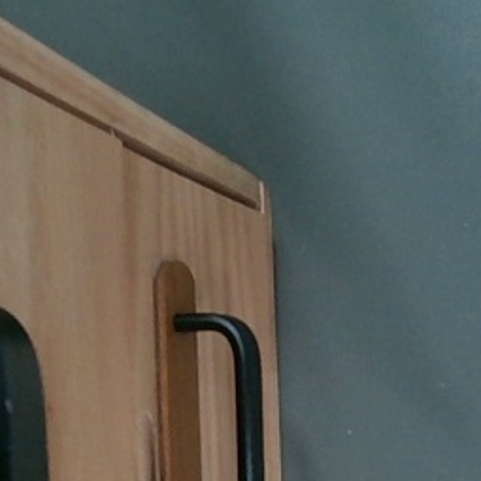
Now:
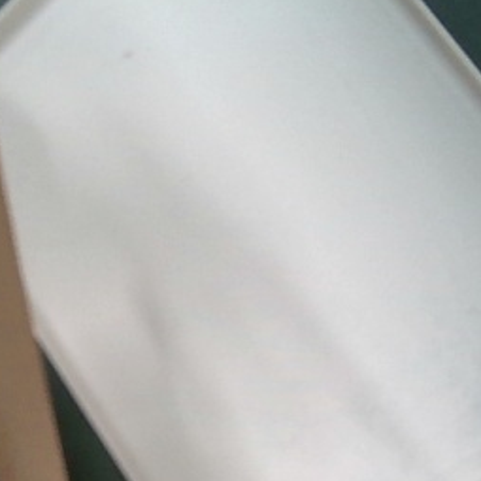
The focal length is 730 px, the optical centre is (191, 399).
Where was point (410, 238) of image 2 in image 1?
out of view
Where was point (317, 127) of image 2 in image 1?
out of view
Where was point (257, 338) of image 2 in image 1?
out of view
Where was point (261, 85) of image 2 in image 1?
out of view
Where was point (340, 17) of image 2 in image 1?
out of view
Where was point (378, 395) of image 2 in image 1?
out of view
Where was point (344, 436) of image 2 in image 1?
out of view
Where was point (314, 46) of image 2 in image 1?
out of view
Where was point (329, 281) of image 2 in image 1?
out of view
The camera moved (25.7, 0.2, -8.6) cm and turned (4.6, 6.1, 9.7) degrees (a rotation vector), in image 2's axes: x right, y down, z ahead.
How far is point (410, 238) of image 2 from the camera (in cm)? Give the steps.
In image 1: out of view, so can't triangulate
Estimated depth ≈ 35.8 cm
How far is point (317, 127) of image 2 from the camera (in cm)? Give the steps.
In image 1: out of view, so can't triangulate
Estimated depth ≈ 36.8 cm
